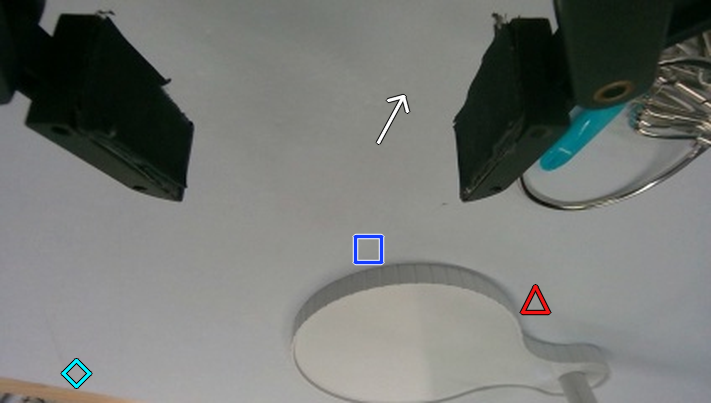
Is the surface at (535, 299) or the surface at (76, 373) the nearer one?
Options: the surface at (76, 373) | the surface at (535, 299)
the surface at (535, 299)
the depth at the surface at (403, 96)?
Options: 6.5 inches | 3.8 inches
6.5 inches
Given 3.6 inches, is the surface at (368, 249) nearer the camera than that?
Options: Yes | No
No
